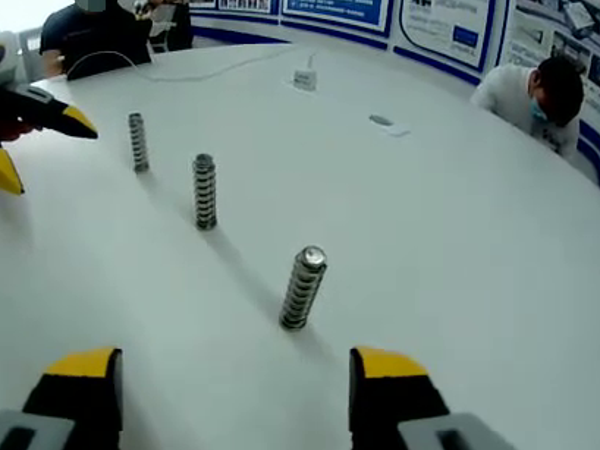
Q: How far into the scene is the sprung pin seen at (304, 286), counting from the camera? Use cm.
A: about 15 cm
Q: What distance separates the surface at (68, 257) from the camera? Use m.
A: about 0.18 m
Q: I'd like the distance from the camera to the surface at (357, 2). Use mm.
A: about 1938 mm
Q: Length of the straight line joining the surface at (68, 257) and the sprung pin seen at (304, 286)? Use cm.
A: about 17 cm
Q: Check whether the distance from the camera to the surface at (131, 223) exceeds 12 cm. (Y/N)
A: Y
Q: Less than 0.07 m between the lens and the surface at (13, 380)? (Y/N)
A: N
